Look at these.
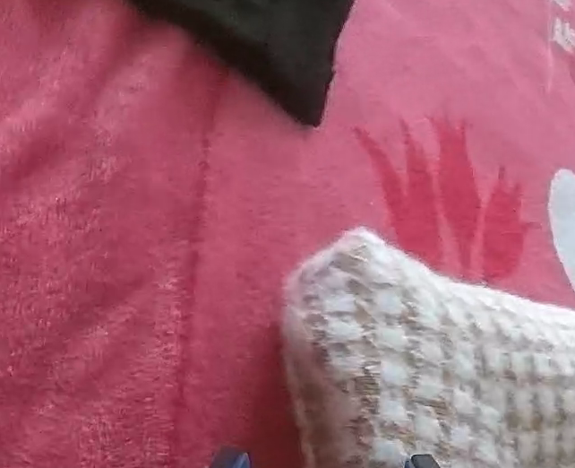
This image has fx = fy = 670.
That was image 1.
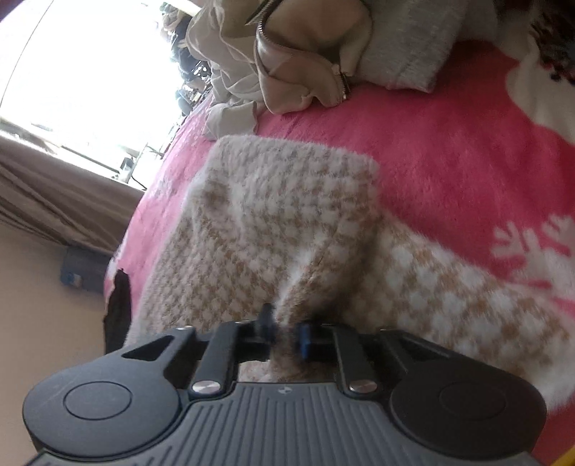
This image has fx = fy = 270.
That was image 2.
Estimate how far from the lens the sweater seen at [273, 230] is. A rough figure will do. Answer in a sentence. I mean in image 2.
Its depth is about 146 millimeters.
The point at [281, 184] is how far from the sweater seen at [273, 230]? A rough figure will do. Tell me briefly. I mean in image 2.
Around 26 millimeters, point to point.
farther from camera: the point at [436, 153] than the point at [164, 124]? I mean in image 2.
nope
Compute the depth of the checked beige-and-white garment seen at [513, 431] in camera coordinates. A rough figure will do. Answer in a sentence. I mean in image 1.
The depth is 191 millimeters.
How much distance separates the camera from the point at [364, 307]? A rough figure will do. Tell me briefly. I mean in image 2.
About 114 millimeters.
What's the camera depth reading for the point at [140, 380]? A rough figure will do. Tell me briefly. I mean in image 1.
Maybe 174 millimeters.
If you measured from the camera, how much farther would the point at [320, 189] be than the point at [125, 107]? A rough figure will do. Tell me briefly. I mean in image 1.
Estimated 50 millimeters.
